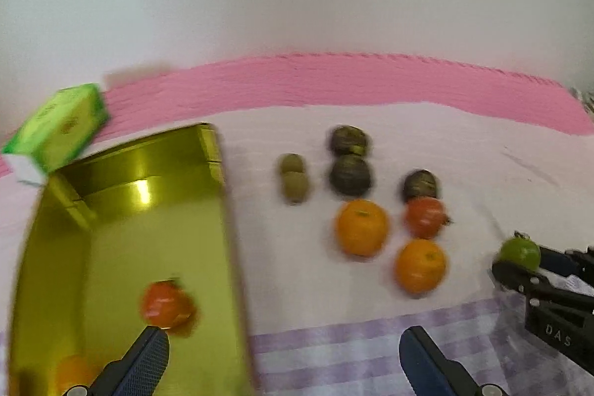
1. Please state how far the red tomato at [424, 217] has to travel left/right, up/down and forward/back, in directions relative to the camera, to get to the orange at [361, 222].
5.2 cm left, 0.5 cm down, 0.9 cm back
2. To reach the gold metal tray at [136, 215], which way would the green tomato at [521, 250] need to slide across the image, right or left?
left
3. The green tissue pack is fixed in place; which horizontal direction should the green tomato at [521, 250] be shifted to reach it?
left
4. Is the width of the orange at [361, 222] shorter than 1.6 cm? (Y/N)
N
5. Considering only the image's vertical axis, to reach the green tissue pack, which way does the green tomato at [521, 250] need to move?
up
6. Assuming the green tissue pack stays put, should the gold metal tray at [136, 215] be carried down or up in the picture to reach it?
up
